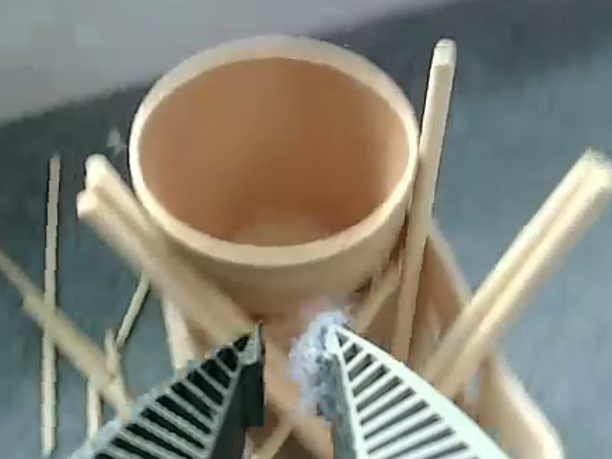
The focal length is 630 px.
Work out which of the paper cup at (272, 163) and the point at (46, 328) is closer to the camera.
paper cup at (272, 163)
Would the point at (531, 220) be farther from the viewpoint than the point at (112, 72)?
no
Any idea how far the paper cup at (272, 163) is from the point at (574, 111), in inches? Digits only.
11.4
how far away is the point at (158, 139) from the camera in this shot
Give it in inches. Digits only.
6.7
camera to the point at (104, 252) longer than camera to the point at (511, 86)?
no
